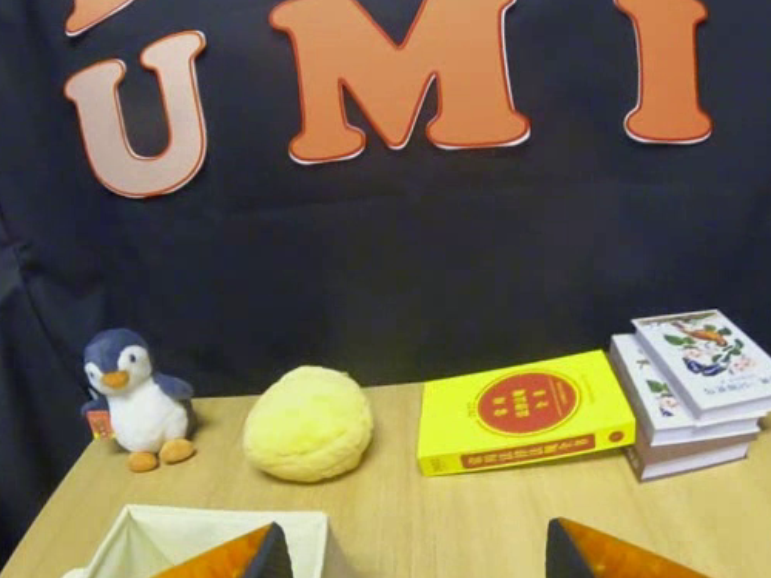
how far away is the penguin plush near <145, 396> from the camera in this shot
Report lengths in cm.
Maybe 64.4 centimetres.
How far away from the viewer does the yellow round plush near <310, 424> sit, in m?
About 0.559 metres from the camera.
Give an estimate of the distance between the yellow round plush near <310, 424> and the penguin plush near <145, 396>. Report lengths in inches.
roughly 10.9 inches
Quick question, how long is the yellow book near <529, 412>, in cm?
Best guess, 25.9 centimetres.
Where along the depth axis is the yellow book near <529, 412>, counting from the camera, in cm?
Around 60.1 centimetres.
